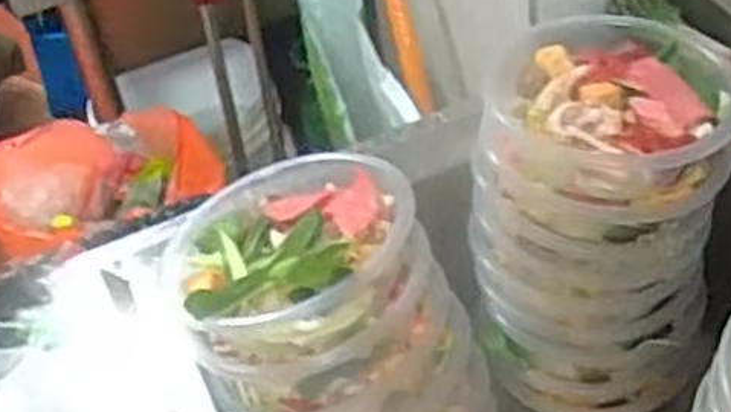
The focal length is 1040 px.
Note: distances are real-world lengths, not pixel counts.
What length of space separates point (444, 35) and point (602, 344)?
0.528 metres

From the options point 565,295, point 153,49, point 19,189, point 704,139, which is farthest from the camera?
point 153,49

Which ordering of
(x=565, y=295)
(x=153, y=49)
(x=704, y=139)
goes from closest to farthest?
(x=704, y=139)
(x=565, y=295)
(x=153, y=49)

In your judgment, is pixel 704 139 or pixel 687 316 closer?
pixel 704 139

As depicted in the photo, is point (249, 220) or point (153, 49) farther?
point (153, 49)

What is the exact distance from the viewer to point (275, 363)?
89.7 centimetres

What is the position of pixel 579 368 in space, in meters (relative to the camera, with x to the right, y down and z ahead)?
(0.212, 0.161, 1.018)

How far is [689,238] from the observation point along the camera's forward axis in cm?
94.4

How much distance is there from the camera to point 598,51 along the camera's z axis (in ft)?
3.133

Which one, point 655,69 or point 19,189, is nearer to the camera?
point 655,69

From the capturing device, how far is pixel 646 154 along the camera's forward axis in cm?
85.0

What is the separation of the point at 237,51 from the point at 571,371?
34.94 inches

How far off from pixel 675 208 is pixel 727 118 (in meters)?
0.094

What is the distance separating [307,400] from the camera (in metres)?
0.898

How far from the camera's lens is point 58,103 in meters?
2.511

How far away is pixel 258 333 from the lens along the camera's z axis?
0.872 meters

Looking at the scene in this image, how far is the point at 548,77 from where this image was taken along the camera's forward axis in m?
0.930

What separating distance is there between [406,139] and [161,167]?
1.982 feet

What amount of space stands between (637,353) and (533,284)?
144 millimetres

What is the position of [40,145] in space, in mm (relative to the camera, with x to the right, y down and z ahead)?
(-444, -83, 1473)

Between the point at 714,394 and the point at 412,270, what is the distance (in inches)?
10.75

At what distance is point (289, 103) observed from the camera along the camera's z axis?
6.586ft

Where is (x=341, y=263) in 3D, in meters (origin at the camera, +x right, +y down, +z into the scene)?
(-0.018, 0.045, 0.819)
